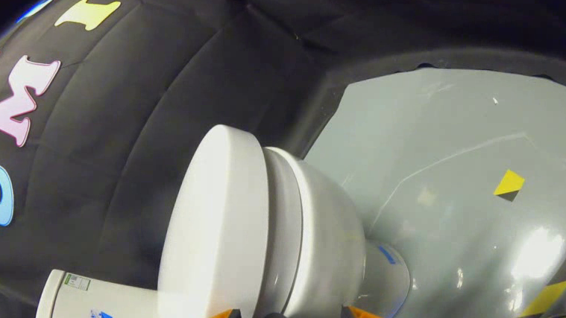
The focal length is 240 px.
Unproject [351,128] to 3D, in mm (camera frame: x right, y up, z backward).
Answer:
(160, 88, -563)

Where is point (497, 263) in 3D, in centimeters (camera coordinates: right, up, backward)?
(25.8, -12.1, -17.9)

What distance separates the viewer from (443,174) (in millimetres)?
314

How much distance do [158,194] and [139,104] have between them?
0.316 m

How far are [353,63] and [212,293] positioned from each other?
0.785 metres

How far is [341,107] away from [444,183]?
0.398m

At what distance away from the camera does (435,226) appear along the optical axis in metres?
0.281

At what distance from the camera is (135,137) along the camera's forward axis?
60.6cm

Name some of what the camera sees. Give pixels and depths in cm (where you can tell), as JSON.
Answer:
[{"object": "glossy pale grey floor", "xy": [463, 156], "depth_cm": 29.8}, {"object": "longer yellow strip", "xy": [545, 297]}, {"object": "small yellow square marker", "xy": [509, 183]}]

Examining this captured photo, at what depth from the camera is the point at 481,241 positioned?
0.214 m

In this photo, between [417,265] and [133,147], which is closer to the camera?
[417,265]

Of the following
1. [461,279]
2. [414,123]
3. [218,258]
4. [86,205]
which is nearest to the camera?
[218,258]

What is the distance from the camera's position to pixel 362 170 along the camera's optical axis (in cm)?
46.9

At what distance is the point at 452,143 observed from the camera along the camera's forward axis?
0.328 meters

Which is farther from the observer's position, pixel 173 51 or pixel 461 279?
pixel 173 51

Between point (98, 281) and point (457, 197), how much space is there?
64.6 centimetres

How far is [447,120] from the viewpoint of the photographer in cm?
35.6

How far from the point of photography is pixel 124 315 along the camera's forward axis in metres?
0.272
